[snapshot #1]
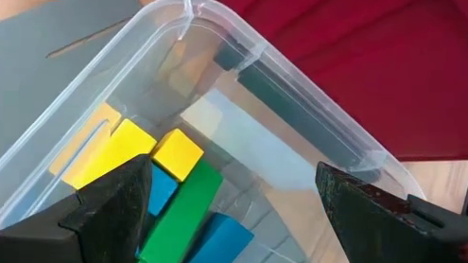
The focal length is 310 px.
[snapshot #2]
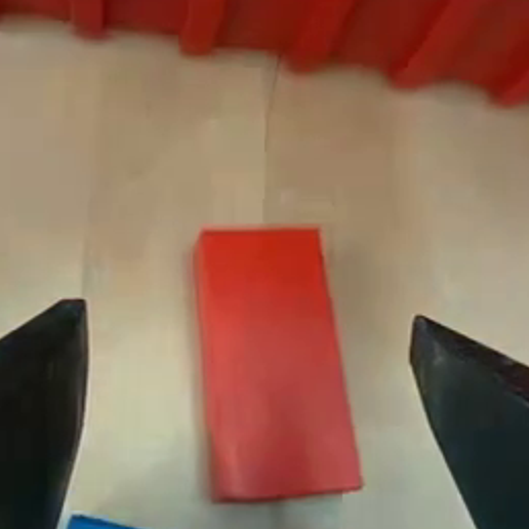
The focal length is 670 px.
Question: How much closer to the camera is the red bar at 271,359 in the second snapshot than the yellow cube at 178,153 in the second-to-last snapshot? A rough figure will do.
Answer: 0.08 metres

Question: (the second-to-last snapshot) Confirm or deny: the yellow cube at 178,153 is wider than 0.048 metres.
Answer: no

